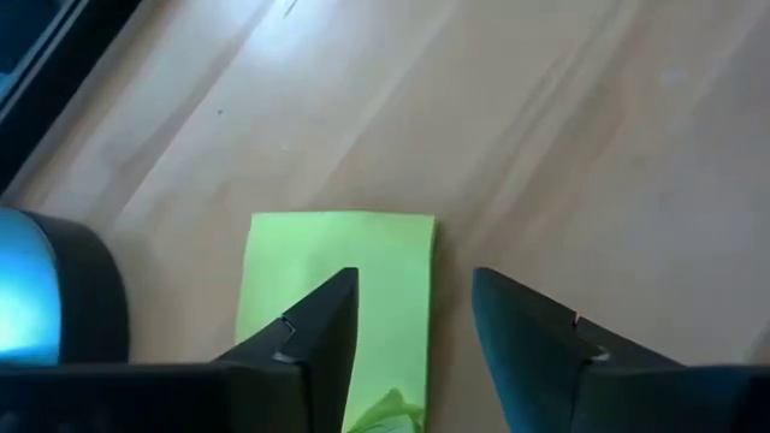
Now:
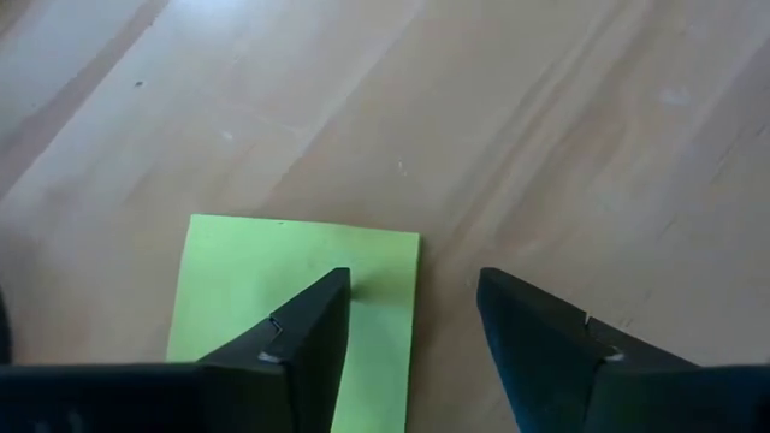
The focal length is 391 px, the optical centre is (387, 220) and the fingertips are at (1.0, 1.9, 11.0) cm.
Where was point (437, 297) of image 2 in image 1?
[458, 270]
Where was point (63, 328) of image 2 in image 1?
[164, 314]
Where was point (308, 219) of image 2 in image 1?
[348, 208]
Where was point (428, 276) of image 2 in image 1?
[449, 251]
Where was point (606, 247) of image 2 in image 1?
[607, 221]
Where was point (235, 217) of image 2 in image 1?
[288, 212]
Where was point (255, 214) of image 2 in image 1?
[306, 208]
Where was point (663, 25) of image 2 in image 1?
[654, 17]
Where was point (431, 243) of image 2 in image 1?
[450, 224]
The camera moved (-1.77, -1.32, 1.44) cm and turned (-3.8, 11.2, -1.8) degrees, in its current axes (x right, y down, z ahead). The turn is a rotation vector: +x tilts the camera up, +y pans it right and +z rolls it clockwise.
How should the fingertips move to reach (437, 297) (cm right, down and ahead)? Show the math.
In image 1: (458, 270)
Lens distortion: small
Corrected for the turn = (458, 270) rotated by (3.8, -11.2, 1.8) degrees = (379, 244)
Disparity in x = 379 − 437 = -58 px
Pixels from centre = 379 − 387 = -8 px
Depth = (focal length × move right − pixels from centre × move ahead) ÷ disparity = (391 × (-1.77) − (-8) × 1.44) ÷ (-58) = (-692.07 − (-11.52)) ÷ (-58) = -680.55 ÷ (-58) = 11.7 cm
Right of the camera = (x − centre x) × depth ÷ focal length = (437 − 387) × 11.7 ÷ 391 = 1.5 cm
Down from the camera = (y − centre y) × depth ÷ focal length = (297 − 220) × 11.7 ÷ 391 = 2.3 cm
Offset = (right, down, depth) − fingertips = (1.5, 2.3, 11.7) − (1.0, 1.9, 11.0) = (0.5, 0.4, 0.7) cm
If I closed now, would that point be between the fingertips? maybe
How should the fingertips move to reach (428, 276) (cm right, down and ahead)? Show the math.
In image 1: (449, 251)
Lens distortion: small
Corrected for the turn = (449, 251) rotated by (3.8, -11.2, 1.8) degrees = (371, 225)
Disparity in x = 371 − 428 = -57 px
Pixels from centre = 371 − 387 = -16 px
Depth = (focal length × move right − pixels from centre × move ahead) ÷ disparity = (391 × (-1.77) − (-16) × 1.44) ÷ (-57) = (-692.07 − (-23.04)) ÷ (-57) = -669.03 ÷ (-57) = 11.7 cm
Right of the camera = (x − centre x) × depth ÷ focal length = (428 − 387) × 11.7 ÷ 391 = 1.2 cm
Down from the camera = (y − centre y) × depth ÷ focal length = (276 − 220) × 11.7 ÷ 391 = 1.7 cm
Offset = (right, down, depth) − fingertips = (1.2, 1.7, 11.7) − (1.0, 1.9, 11.0) = (0.2, -0.2, 0.7) cm
If I closed now, would that point be between the fingertips? maybe
